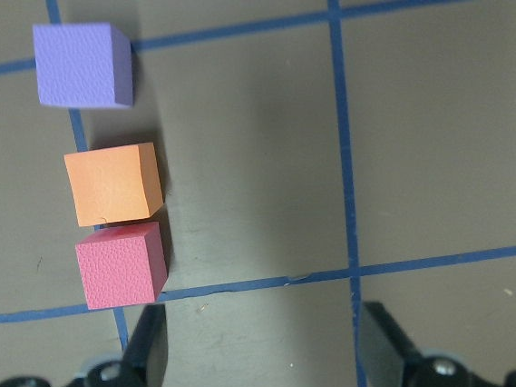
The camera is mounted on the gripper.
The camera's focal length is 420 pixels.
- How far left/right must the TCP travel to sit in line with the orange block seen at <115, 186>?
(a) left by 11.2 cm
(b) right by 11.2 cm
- (a) left by 11.2 cm
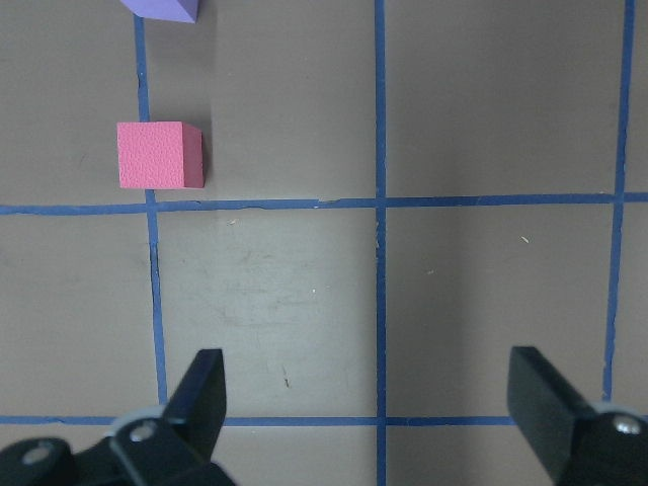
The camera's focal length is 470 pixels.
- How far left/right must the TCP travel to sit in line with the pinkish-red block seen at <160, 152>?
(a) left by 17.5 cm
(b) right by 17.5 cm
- (a) left by 17.5 cm
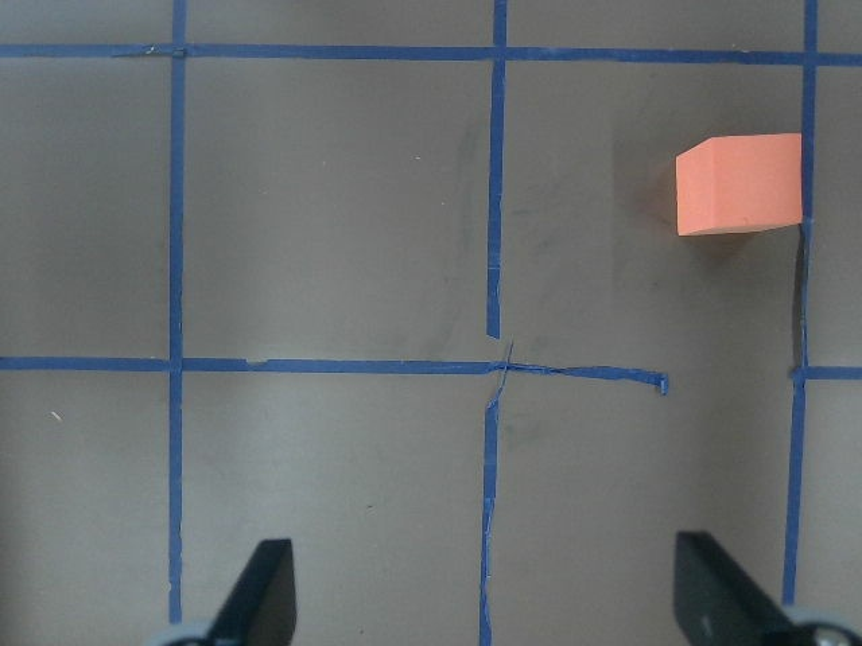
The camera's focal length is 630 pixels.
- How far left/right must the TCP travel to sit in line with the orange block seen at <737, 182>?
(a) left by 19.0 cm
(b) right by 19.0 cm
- (b) right by 19.0 cm
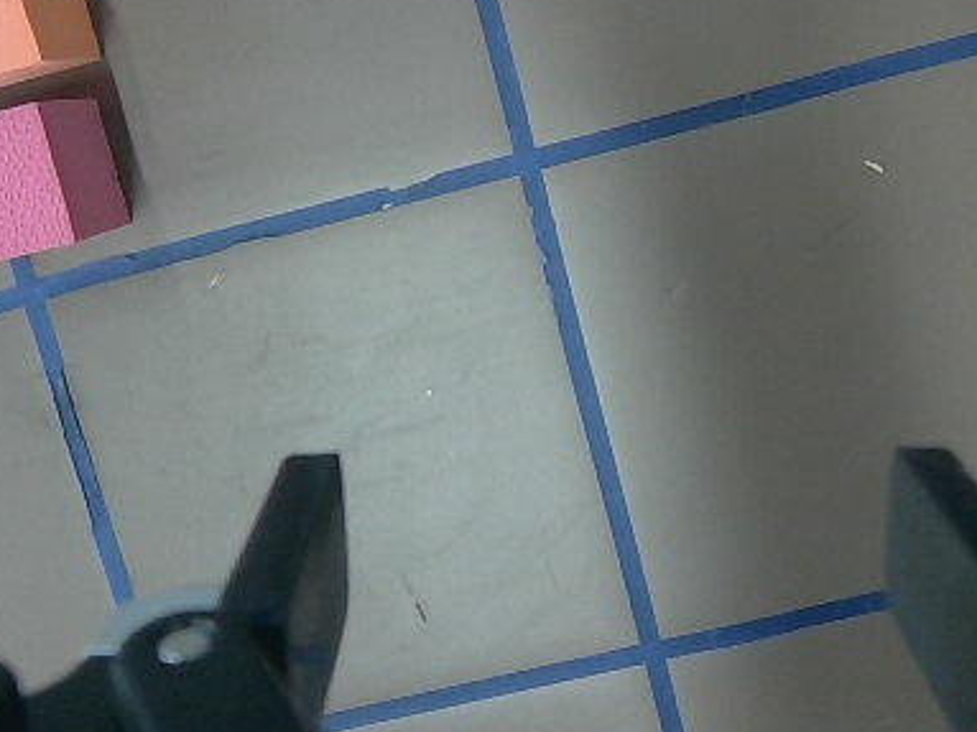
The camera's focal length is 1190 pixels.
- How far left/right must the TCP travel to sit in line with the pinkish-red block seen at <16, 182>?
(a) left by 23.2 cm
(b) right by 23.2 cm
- (a) left by 23.2 cm
